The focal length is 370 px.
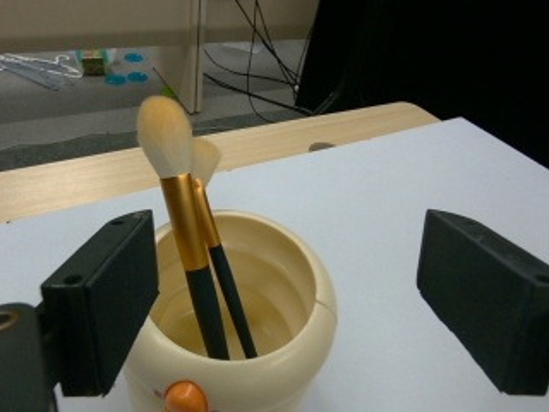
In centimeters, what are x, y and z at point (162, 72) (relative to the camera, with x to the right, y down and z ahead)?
(-59.5, -70.2, 194.0)

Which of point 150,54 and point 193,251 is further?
point 150,54

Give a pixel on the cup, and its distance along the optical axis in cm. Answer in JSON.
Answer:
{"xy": [316, 287], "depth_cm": 16.8}

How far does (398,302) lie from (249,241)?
6.14 inches

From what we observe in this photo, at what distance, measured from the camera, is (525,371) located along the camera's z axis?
0.07 metres

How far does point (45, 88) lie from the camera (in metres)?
1.71

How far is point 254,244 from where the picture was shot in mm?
204

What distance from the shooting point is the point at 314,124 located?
0.53 m

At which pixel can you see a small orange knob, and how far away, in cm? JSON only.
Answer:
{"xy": [186, 395], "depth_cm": 13.2}

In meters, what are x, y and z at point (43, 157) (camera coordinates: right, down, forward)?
(-0.867, -0.184, 1.355)

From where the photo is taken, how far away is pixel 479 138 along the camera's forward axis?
1.749 ft

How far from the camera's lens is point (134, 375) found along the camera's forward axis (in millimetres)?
145

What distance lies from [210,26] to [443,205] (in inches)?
56.49

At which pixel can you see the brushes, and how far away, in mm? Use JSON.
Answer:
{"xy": [187, 206], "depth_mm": 167}

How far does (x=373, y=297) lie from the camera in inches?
11.63

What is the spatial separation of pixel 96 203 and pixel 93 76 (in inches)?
73.19

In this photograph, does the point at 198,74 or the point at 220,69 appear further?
the point at 220,69

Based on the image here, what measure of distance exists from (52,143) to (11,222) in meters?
1.33

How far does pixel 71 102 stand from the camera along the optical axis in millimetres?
1658
